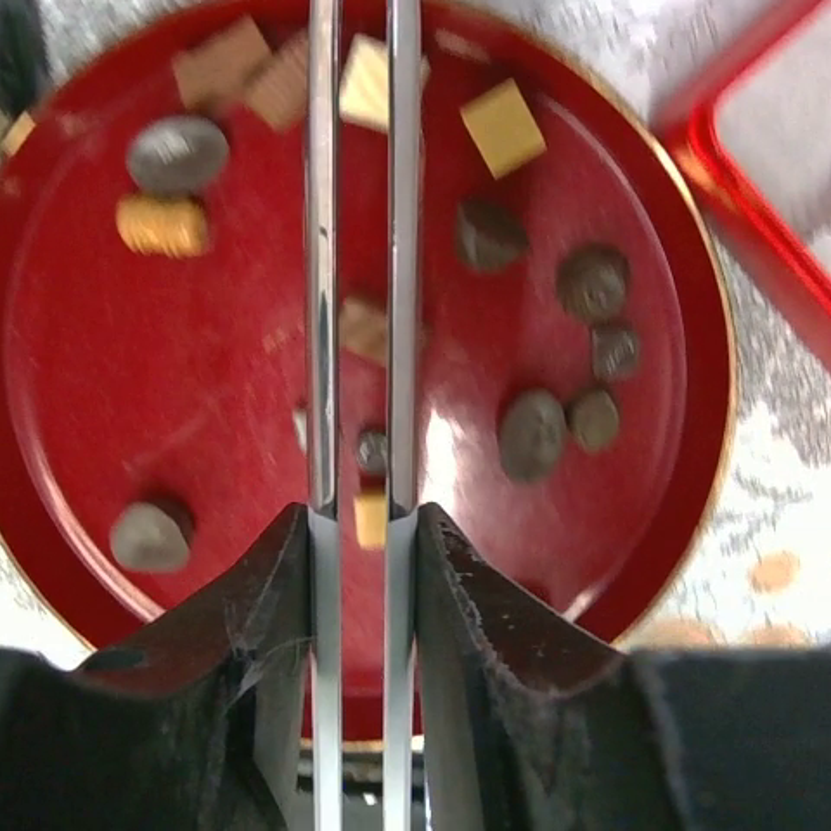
**Question:** Would rotating the camera to the left push the red box at (785, 255) further from the centre of view?
**Answer:** yes

**Question:** Suppose the red box at (785, 255) gets flicked horizontally so it crosses the whole picture before leaving. Does it go left or right?
**Answer:** left

